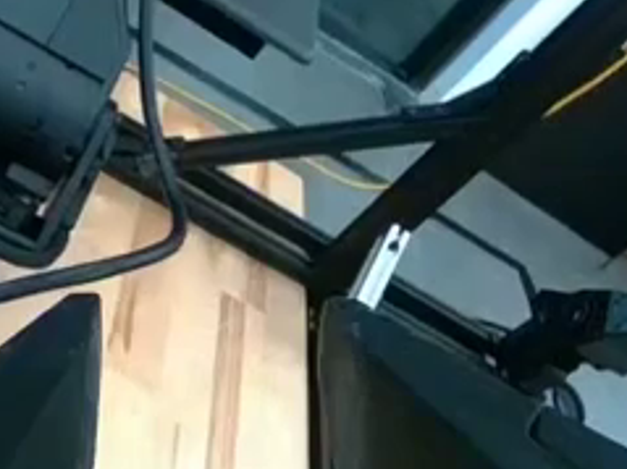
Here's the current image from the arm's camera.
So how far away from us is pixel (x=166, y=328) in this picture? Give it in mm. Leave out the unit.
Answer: 679
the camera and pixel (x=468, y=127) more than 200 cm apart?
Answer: Nope.
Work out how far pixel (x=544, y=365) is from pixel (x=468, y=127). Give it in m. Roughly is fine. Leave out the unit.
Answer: 0.31
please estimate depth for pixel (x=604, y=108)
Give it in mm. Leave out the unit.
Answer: 3804
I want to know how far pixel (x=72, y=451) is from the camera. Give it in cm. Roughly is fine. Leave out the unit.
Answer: 8
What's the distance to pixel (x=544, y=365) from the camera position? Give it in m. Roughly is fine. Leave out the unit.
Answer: 0.92
